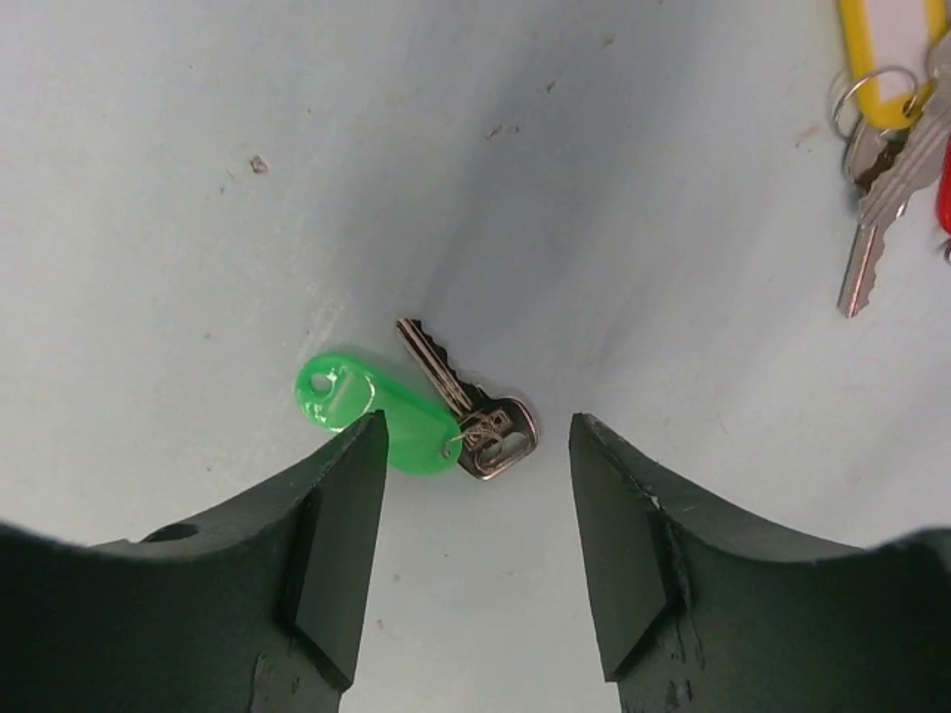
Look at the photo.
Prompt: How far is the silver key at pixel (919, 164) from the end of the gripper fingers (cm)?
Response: The fingertips are 12.6 cm from the silver key at pixel (919, 164).

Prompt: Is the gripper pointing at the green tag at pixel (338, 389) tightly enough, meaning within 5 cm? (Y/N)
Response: Y

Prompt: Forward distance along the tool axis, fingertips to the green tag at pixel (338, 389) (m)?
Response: It's 0.012 m.

